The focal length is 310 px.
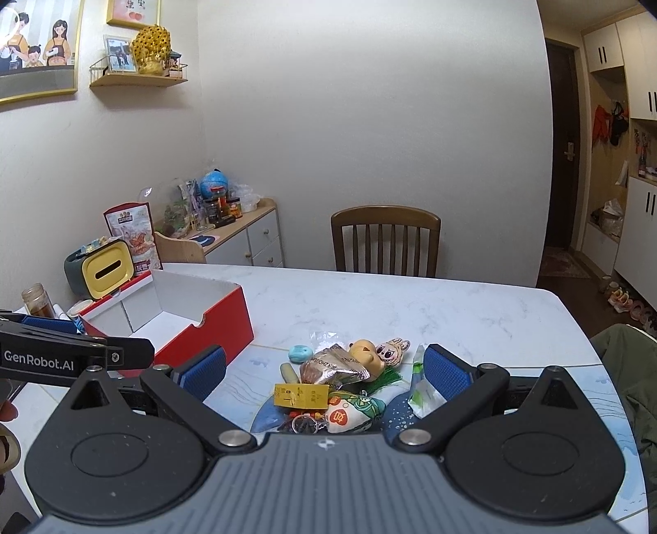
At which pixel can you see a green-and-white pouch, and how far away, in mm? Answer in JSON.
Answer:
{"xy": [423, 394], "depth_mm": 357}

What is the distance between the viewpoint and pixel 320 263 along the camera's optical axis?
150.3cm

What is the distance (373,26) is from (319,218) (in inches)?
36.10

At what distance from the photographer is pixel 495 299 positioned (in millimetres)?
583

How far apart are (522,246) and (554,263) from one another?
5.135ft

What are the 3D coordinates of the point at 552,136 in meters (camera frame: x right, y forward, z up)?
(0.963, 0.945, 0.588)

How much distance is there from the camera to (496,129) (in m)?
1.02

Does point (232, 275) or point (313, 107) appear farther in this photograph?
point (313, 107)

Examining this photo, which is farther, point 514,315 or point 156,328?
point 156,328

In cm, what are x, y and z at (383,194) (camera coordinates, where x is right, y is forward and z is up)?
(24.6, 127.5, 34.4)

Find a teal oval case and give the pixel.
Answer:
(300, 353)

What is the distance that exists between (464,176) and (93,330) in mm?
1322

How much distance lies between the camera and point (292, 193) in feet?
4.52

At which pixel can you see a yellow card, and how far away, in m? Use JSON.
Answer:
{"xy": [300, 395], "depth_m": 0.342}

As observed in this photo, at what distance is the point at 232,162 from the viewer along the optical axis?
137.6 centimetres

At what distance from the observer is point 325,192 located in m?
1.34

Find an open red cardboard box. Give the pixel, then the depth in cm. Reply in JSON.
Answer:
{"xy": [230, 324], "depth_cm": 47.8}

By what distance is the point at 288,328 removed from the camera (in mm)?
568

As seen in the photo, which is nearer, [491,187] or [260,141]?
[491,187]

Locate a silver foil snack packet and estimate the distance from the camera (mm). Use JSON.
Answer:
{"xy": [332, 365], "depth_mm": 395}

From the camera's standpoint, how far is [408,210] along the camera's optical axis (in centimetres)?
116.1

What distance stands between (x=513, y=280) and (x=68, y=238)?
70.66 inches
